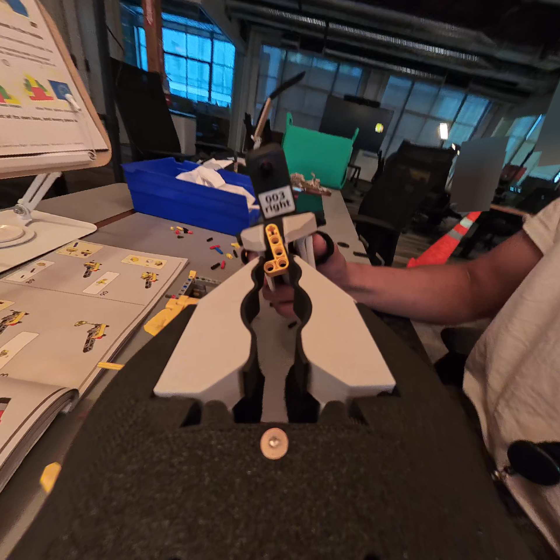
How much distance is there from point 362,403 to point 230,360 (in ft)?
0.127

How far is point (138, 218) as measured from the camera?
534 millimetres

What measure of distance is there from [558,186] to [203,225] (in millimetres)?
4725

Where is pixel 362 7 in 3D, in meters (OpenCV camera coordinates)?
(1.349, -4.453, 3.834)

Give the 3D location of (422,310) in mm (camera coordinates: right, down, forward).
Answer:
(202, 43, 332)

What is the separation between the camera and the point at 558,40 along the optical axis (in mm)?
3545

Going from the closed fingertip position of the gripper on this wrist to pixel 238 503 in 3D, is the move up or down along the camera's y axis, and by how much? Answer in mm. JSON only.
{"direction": "down", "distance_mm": 54}

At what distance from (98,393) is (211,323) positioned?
211 millimetres

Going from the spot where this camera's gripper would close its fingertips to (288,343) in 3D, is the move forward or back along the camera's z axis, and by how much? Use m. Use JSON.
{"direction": "forward", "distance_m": 0.159}

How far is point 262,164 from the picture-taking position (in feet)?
0.852

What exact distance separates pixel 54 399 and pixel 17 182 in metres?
2.930

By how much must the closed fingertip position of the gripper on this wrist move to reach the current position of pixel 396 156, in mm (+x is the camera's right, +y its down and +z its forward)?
(657, -682, 1176)

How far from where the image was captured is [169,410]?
0.059 meters

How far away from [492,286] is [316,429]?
0.376 meters

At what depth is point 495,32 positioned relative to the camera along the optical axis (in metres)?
3.693

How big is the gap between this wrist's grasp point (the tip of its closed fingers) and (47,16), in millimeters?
552

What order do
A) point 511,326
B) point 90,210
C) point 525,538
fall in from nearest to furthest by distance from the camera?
point 525,538 < point 511,326 < point 90,210

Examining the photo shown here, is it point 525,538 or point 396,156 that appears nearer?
point 525,538

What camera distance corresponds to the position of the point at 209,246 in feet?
1.608

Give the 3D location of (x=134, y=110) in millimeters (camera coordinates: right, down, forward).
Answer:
(-709, -825, 1145)

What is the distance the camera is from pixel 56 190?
188.8cm

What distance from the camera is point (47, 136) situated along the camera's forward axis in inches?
13.04

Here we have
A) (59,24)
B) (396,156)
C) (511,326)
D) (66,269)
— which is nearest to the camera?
(511,326)

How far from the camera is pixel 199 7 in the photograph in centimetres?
409.1

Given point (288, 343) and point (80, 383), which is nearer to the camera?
point (80, 383)

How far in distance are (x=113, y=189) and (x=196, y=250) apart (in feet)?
1.312
